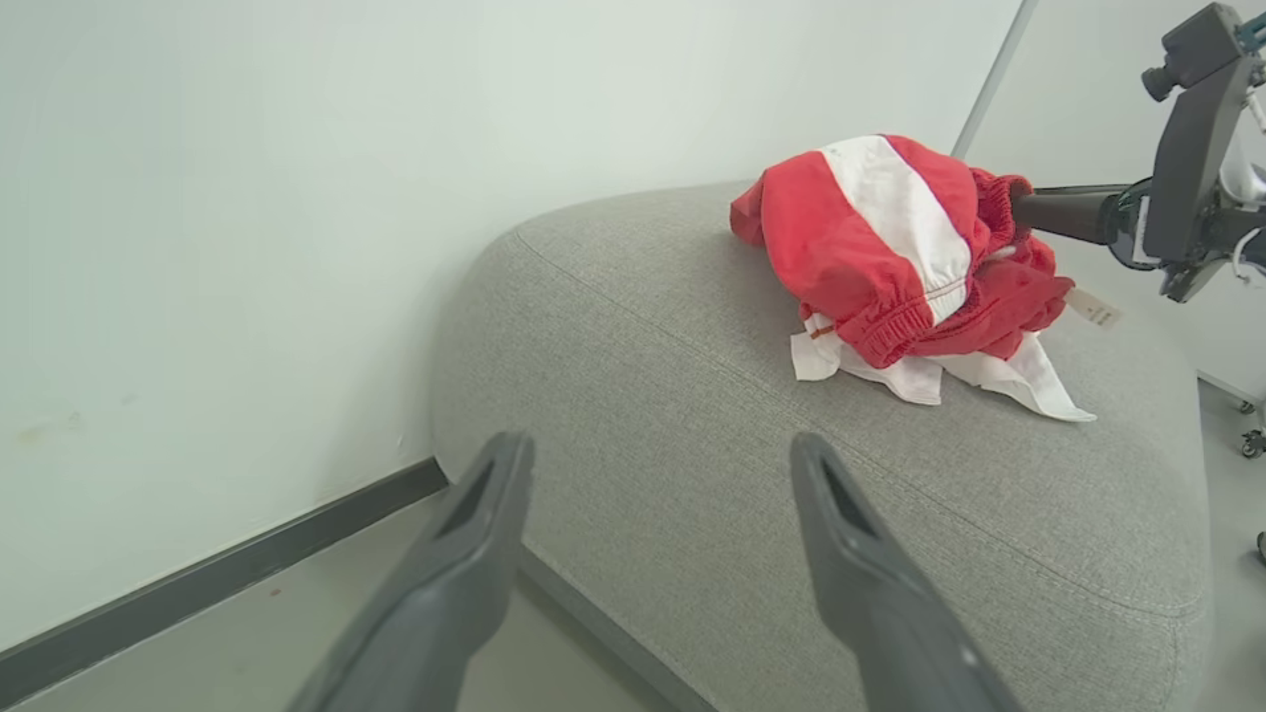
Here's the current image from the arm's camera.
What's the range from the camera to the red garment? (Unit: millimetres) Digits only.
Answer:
304
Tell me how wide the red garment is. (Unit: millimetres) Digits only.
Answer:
167
